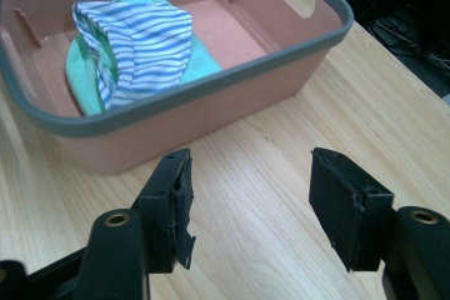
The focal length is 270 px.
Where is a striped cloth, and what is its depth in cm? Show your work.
Position in the image: (145, 29)
Endpoints: (92, 57), (190, 23)
Size in pixels = sqrt((190 - 92)^2 + (57 - 23)^2) = 104 px
Physical size ≈ 9.8 cm
Depth = focal length * physical size / size in pixels = 270 * 9.8 / 104 = 25.4 cm
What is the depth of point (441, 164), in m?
0.294
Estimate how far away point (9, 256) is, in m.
0.186
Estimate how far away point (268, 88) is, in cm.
24.4
